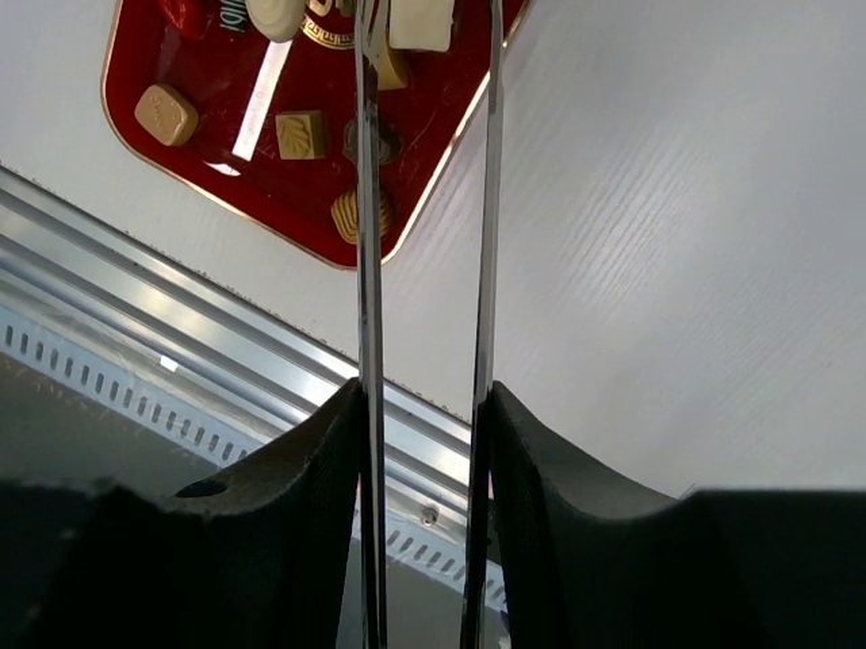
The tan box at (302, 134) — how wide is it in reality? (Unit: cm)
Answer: 2.3
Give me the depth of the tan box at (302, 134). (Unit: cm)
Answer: 25.4
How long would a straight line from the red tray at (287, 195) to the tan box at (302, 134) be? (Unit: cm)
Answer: 4.0
